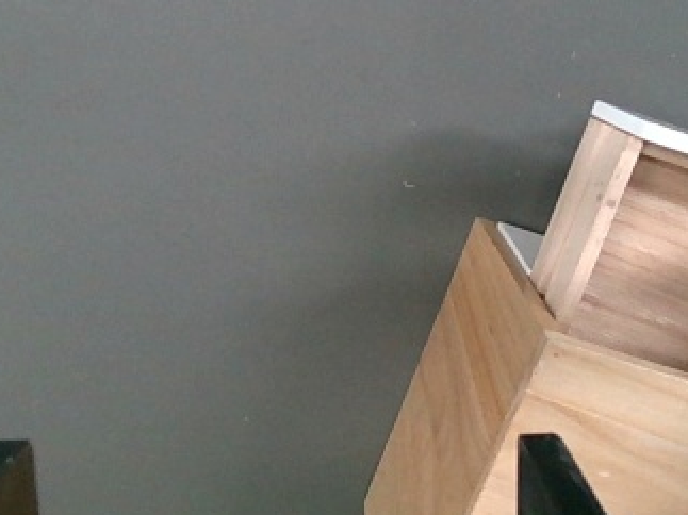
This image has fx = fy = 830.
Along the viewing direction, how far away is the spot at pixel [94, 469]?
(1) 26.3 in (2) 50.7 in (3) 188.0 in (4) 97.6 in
1
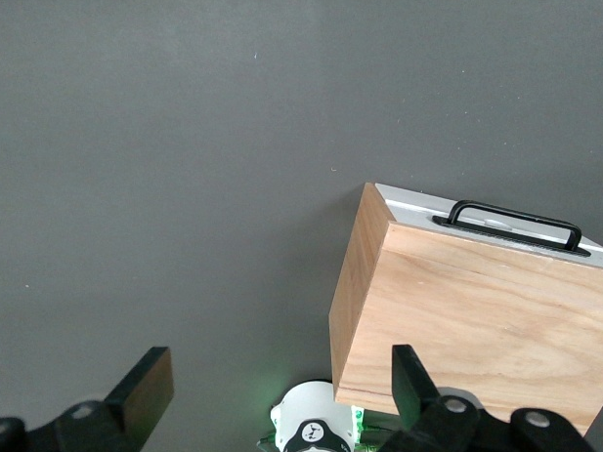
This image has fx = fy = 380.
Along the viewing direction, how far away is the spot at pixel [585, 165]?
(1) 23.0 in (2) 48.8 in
1
